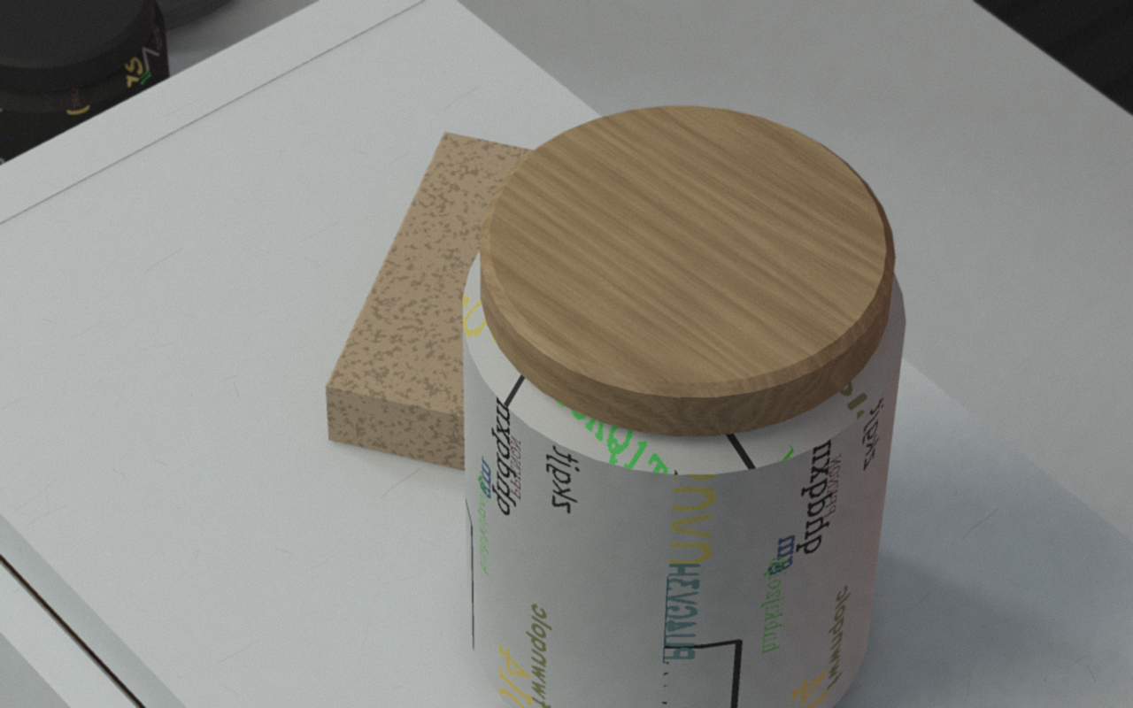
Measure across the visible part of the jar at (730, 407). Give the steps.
Actual span ≈ 8.7 cm
Edge pixels: (464, 407), (895, 407)
Span in pixels = 895 − 464 = 431 px
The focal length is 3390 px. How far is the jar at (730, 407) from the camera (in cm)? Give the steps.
Depth = focal length × actual span / span in pixels = 3390 × 8.7 / 431 = 68.4 cm
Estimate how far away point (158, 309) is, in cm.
82.6
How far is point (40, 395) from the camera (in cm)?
80.6
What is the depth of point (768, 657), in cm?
70.3
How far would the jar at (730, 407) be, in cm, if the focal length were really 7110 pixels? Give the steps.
Depth = focal length × actual span / span in pixels = 7110 × 8.7 / 431 = 143.5 cm
